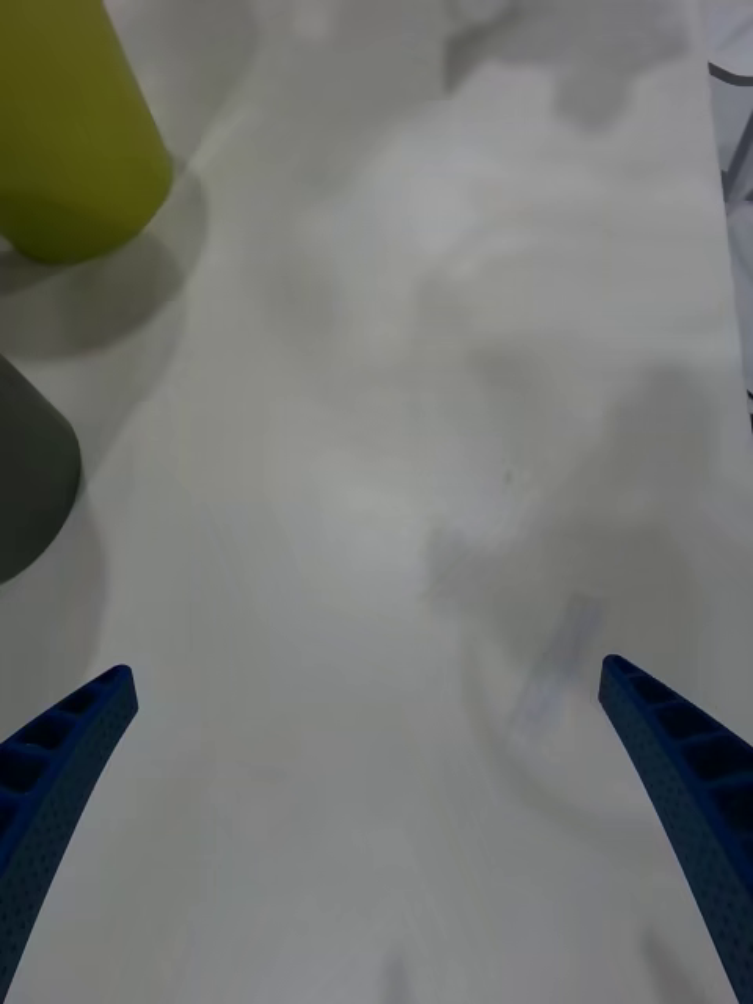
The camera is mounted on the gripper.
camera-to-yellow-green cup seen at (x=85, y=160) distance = 44 cm.
